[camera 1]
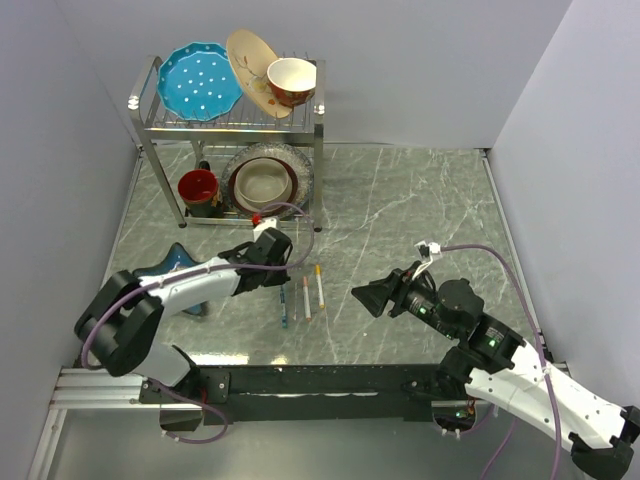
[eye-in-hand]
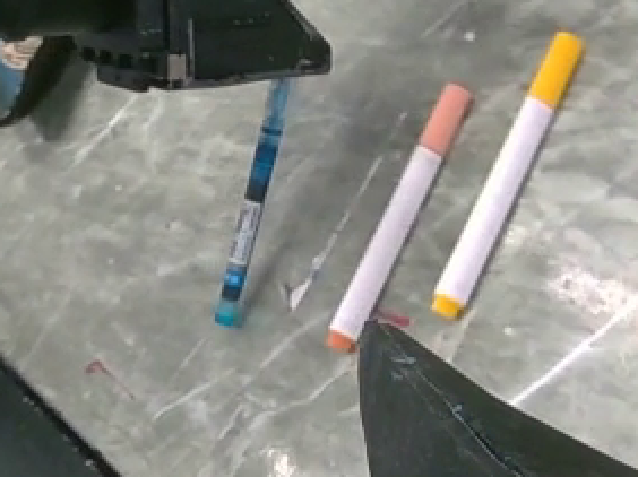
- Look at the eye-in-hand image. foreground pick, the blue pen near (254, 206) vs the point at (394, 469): The point at (394, 469).
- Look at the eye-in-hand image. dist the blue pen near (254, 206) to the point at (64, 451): 16.5 cm.
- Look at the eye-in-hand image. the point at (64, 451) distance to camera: 44.4 cm.
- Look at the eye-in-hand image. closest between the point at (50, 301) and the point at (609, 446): The point at (609, 446).
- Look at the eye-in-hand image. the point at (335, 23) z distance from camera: 45.0 cm.
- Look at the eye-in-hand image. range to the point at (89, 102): 53.7 cm.
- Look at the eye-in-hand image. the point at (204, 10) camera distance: 34.1 cm.
